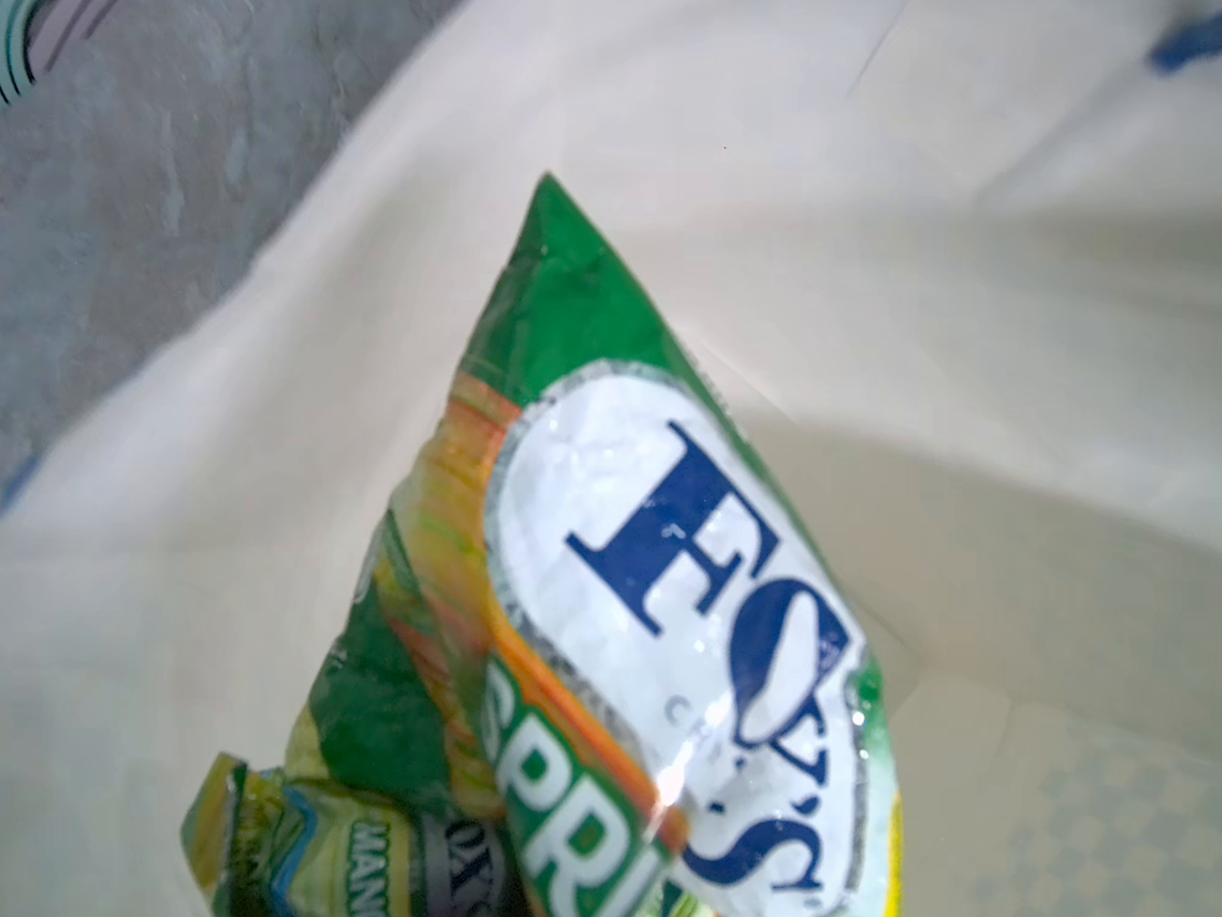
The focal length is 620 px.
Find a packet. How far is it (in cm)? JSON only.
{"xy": [600, 649], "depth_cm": 6.6}
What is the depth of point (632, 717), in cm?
6.6
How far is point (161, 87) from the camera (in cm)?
39.2
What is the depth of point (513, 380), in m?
0.07
